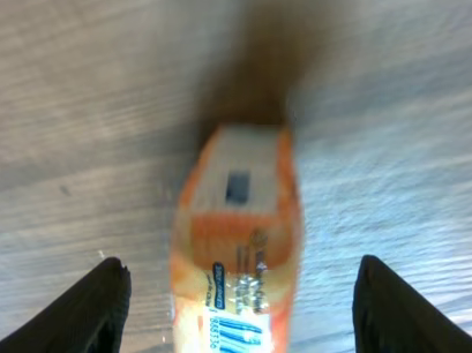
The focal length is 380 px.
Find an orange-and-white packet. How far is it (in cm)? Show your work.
Location: (237, 235)
Edges: (172, 239), (300, 239)
Size in the image = 300 - 172 = 128 px
Real size ≈ 2.7 cm
Depth = focal length · real size / size in the image = 380 · 2.7 / 128 = 8.0 cm
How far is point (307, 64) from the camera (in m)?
0.110
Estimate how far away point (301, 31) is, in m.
0.106
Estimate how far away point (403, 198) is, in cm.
12.2
